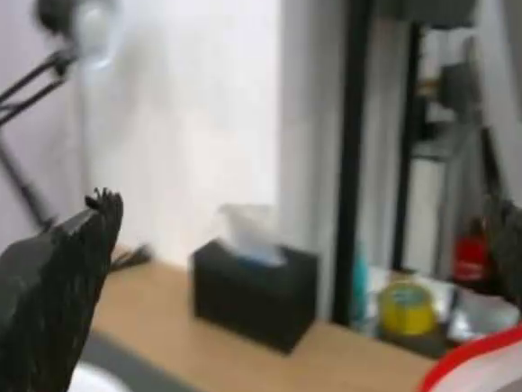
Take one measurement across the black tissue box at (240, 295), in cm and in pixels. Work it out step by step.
Physical span ≈ 21.8 cm
Edges: (193, 291), (316, 303)
Span in pixels = √((316 − 193)² + (303 − 291)²) = 124 px
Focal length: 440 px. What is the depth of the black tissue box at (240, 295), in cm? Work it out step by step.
Distance = focal length × physical span / span in pixels = 440 × 21.8 / 124 = 77.4 cm
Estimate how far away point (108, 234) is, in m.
0.115
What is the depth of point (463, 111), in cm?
231.9
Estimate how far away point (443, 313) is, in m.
1.246
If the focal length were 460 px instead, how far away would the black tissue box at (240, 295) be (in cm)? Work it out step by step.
Distance = focal length × physical span / span in pixels = 460 × 21.8 / 124 = 80.9 cm
